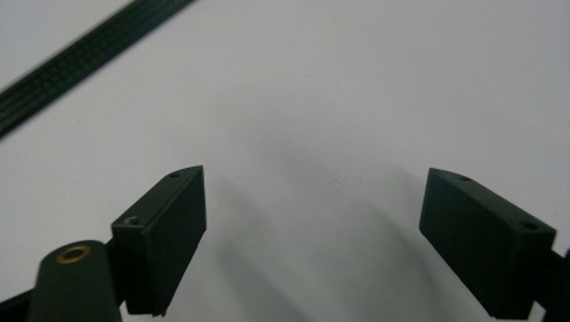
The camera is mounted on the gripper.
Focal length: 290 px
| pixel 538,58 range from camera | 15.0 centimeters |
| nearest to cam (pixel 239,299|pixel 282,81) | pixel 239,299 |
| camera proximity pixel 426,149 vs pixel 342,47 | pixel 426,149 |
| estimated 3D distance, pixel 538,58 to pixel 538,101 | 2.8 centimeters |
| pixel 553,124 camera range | 13.4 centimeters |
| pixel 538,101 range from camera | 13.9 centimeters |
